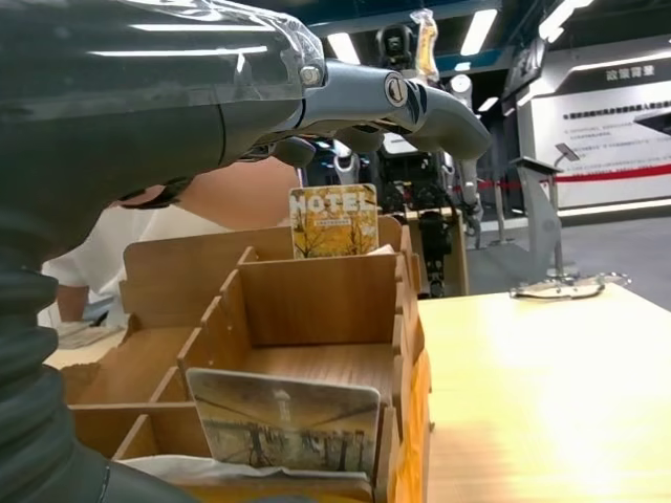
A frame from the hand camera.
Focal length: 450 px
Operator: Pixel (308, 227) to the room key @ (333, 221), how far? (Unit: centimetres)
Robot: 1.6 cm
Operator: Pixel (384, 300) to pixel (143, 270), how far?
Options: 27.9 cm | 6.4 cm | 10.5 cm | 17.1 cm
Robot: 17.1 cm
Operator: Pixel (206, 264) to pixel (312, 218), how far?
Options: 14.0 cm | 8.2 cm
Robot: 8.2 cm
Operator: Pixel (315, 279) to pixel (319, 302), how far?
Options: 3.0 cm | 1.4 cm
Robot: 1.4 cm
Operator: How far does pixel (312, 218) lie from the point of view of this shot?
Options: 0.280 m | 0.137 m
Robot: 0.280 m
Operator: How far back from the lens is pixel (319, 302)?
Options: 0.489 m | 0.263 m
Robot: 0.263 m
